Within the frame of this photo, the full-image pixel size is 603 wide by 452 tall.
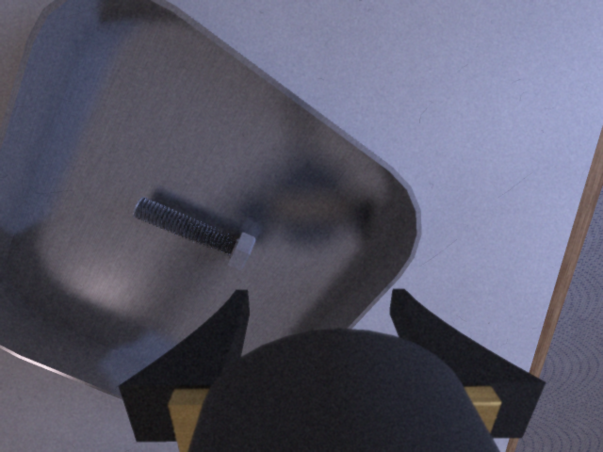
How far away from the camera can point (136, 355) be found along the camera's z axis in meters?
0.207

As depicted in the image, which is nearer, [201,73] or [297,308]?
[201,73]

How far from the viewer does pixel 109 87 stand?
14.3 cm

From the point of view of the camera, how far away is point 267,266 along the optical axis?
181 millimetres

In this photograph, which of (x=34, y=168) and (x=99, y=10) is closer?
(x=99, y=10)

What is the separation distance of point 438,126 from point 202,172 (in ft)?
0.399

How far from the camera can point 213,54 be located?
0.452 ft

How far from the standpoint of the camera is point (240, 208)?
16.7 centimetres

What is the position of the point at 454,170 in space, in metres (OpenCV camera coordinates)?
(0.081, -0.029, 0.163)

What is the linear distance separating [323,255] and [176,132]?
0.101 meters

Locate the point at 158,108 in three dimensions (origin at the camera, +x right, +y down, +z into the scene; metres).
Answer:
(-0.068, -0.056, 0.147)

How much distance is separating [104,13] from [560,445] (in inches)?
82.32

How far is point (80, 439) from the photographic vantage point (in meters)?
0.244

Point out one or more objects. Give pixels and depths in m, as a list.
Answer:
- tray (196, 155): 0.155 m
- bolt (195, 231): 0.158 m

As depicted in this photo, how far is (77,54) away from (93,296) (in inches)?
5.20

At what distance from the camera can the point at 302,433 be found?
0.053 m

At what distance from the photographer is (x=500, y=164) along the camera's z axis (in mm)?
162

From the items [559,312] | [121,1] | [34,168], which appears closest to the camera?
[121,1]
